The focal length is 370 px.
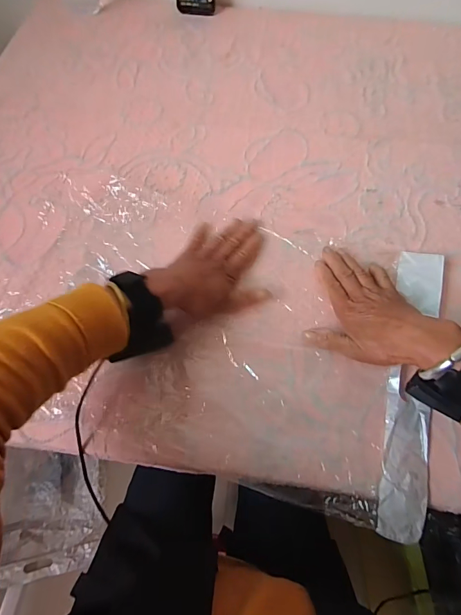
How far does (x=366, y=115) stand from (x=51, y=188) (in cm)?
48.3

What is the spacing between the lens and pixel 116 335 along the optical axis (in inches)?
12.94

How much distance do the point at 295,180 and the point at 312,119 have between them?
126mm

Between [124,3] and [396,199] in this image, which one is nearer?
[396,199]

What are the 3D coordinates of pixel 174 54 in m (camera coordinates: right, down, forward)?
(-0.097, -0.437, 0.615)

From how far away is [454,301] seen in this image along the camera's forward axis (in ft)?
1.454

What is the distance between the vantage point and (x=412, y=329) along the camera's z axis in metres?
0.348

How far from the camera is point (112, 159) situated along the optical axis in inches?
20.53

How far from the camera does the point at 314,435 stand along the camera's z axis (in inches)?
14.90

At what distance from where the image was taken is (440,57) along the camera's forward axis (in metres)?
0.612

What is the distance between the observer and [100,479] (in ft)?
3.261

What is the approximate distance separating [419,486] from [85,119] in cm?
63.9

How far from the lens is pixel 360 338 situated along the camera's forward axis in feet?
1.247

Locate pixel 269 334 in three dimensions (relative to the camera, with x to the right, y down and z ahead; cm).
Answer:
(4.3, 3.0, 42.1)

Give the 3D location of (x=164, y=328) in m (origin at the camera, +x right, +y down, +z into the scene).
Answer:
(-0.072, 0.022, 0.407)

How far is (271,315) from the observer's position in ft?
1.402

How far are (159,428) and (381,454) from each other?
0.216m

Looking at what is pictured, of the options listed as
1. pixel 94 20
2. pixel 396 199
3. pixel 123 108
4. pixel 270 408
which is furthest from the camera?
pixel 94 20

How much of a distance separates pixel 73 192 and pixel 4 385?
11.38 inches

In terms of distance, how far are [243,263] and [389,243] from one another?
0.190 metres

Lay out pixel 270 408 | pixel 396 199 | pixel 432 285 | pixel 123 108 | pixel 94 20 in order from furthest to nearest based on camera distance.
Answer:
pixel 94 20, pixel 123 108, pixel 396 199, pixel 432 285, pixel 270 408

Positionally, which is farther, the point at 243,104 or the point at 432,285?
the point at 243,104

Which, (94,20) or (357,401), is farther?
(94,20)
